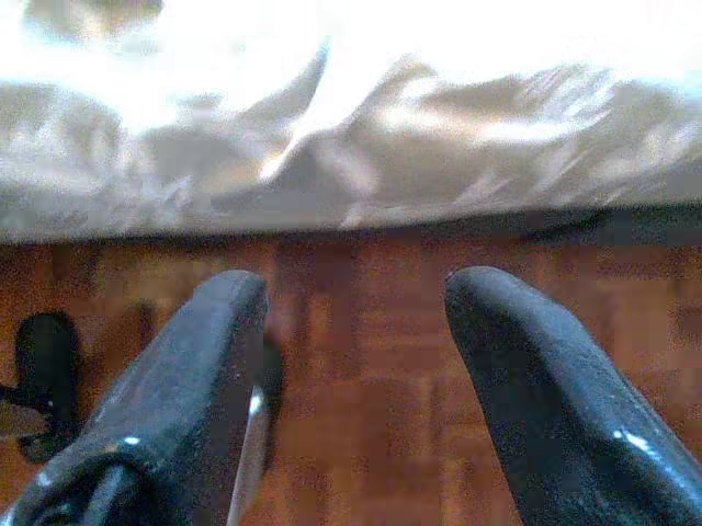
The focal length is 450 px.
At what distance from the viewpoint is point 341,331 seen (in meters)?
0.68

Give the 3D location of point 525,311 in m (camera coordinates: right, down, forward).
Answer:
(0.029, 0.009, 0.073)

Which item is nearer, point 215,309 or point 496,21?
point 215,309

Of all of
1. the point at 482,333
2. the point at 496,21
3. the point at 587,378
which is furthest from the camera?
the point at 496,21

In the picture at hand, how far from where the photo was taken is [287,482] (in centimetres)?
69.0

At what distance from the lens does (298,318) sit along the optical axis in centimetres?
67.7

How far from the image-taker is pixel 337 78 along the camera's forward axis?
0.773 ft

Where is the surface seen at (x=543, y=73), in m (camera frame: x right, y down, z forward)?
(0.109, -0.103, 0.247)

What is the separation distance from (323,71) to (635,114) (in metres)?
0.19

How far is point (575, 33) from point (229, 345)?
0.26 metres

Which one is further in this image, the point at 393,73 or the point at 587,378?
the point at 393,73

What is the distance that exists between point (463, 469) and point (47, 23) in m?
0.74

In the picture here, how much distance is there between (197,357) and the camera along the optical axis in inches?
2.50

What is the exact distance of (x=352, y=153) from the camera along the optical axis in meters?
0.27

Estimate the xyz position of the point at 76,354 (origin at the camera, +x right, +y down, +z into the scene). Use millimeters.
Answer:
(-416, 147, 666)

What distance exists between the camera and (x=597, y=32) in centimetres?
23.8

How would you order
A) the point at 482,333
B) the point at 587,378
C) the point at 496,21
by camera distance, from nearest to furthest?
the point at 587,378
the point at 482,333
the point at 496,21

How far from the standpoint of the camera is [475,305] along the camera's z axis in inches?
3.46

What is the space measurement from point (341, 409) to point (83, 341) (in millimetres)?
404

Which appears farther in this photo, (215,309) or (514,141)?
(514,141)

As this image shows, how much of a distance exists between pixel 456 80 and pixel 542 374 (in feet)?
0.71

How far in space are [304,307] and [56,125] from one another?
46.3 cm

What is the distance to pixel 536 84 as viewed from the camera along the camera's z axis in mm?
251
